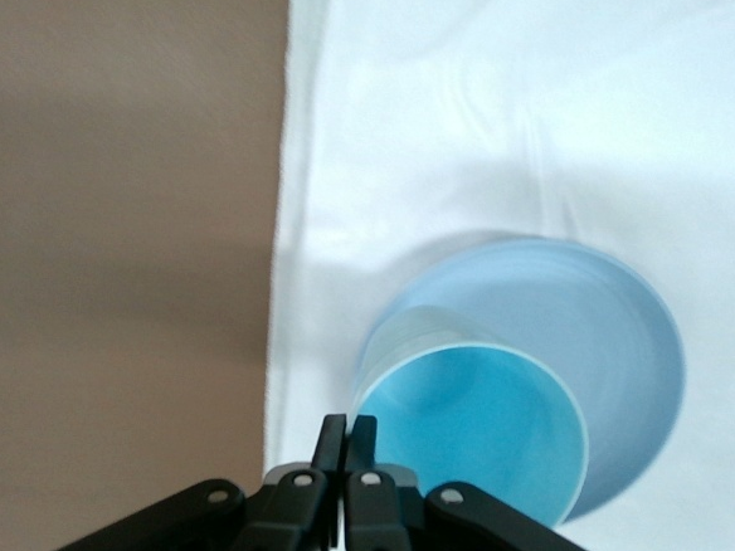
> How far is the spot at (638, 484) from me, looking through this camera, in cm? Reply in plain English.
Along the camera's viewing axis, the spot at (638, 484) is 33 centimetres out.
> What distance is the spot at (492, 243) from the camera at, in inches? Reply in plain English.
In this image, the depth of the spot at (492, 243) is roughly 11 inches.
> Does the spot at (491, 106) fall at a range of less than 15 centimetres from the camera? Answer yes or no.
No
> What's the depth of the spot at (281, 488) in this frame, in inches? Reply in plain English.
The z-distance from the camera to the spot at (281, 488) is 5 inches.
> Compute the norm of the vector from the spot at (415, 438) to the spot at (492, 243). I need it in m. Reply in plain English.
The direct distance between the spot at (415, 438) and the spot at (492, 243) works out to 0.12 metres.
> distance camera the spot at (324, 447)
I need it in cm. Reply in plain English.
Measured from the camera, the spot at (324, 447) is 14 centimetres away.
